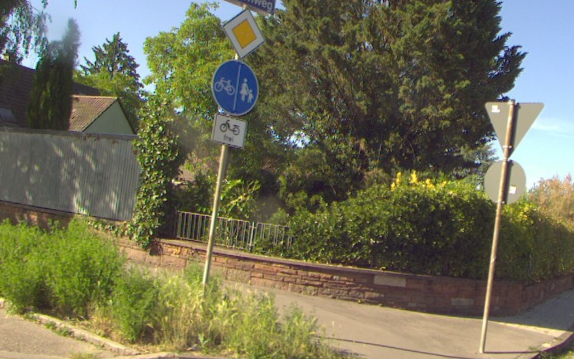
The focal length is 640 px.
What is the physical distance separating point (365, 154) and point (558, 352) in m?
16.6

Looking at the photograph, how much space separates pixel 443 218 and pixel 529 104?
3.16m

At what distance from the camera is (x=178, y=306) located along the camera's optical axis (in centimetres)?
655

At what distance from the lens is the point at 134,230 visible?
466 inches

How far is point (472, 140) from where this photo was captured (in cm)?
2691

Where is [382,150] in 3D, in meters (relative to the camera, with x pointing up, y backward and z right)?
(1.14, -26.01, 3.90)

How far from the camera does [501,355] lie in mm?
8394

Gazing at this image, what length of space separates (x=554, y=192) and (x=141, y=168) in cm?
3501

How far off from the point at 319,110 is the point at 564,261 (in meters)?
11.6

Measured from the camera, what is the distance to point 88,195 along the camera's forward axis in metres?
13.1

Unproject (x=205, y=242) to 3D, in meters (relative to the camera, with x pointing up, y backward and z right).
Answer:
(-1.09, -11.63, -1.43)

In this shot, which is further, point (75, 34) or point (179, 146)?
point (75, 34)

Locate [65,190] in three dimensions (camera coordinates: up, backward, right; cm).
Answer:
(-24, -1360, -447)

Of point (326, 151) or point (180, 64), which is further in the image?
point (180, 64)

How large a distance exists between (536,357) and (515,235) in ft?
11.6

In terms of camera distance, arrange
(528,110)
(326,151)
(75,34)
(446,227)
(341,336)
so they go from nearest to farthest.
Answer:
(341,336)
(528,110)
(446,227)
(75,34)
(326,151)

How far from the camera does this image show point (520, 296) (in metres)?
12.3

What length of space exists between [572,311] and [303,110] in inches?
632

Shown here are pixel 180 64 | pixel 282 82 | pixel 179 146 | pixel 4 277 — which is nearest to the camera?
pixel 4 277

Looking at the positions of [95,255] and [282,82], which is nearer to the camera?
[95,255]

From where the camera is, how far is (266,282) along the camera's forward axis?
10.5m

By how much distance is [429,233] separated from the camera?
417 inches

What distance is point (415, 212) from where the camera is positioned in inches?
412
